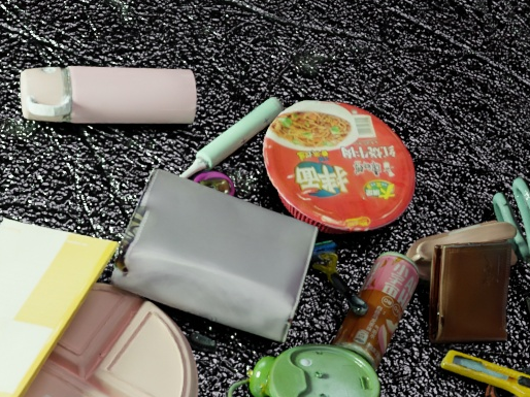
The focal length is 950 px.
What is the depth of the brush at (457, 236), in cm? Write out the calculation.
Edges: (417, 270), (512, 223)
True span parallel to the image plane ≈ 12.9 cm
Span in the image = √((512 - 417)² + (270 - 223)²) = 106 px
Depth = focal length × true span / span in the image = 950 × 12.9 / 106 = 115.6 cm
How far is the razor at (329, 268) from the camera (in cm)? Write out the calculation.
Edges: (319, 242), (357, 315)
True span parallel to the image plane ≈ 9.5 cm
Span in the image = √((357 - 319)² + (315 - 242)²) = 82 px
Depth = focal length × true span / span in the image = 950 × 9.5 / 82 = 110.1 cm
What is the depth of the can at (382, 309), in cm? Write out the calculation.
Edges: (405, 255), (355, 351)
True span parallel to the image plane ≈ 12.3 cm
Span in the image = √((405 - 355)² + (351 - 255)²) = 108 px
Depth = focal length × true span / span in the image = 950 × 12.3 / 108 = 108.2 cm
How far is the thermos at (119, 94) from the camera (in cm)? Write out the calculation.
Edges: (19, 94), (196, 94)
True span parallel to the image plane ≈ 20.9 cm
Span in the image = 196 - 19 = 177 px
Depth = focal length × true span / span in the image = 950 × 20.9 / 177 = 112.2 cm
